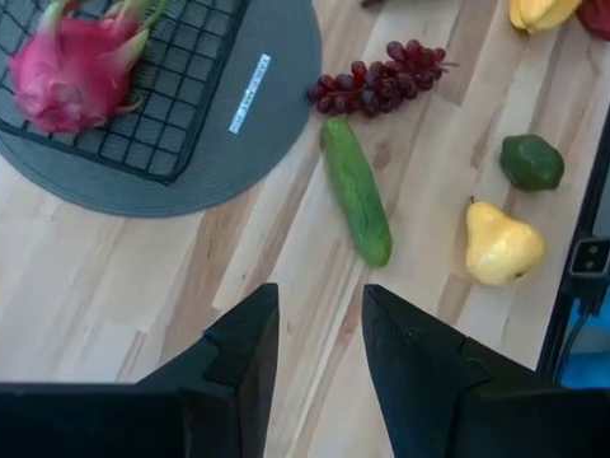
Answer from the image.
<question>Were the cucumber and the dragon fruit located at (74, 61) swapped, would the camera then see the cucumber to the left or right of the dragon fruit located at (74, 61)?</question>
<answer>Left.</answer>
<question>If the avocado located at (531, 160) slid sideways at a constant speed, which way, left or right, would get it out of the photo sooner?</question>
<answer>Right.</answer>
<question>If the yellow pear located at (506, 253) is struck on the side facing toward the cucumber, which way does it get knocked from the camera's view, right or left?</question>
<answer>Right.</answer>
<question>To drag a cursor across this photo from the avocado to the dragon fruit located at (74, 61), which way would you move the mouse, left or right?</question>
<answer>Left.</answer>
<question>Rotate this image 180 degrees: would the avocado then appear lower than the yellow pear?</question>
<answer>Yes.</answer>
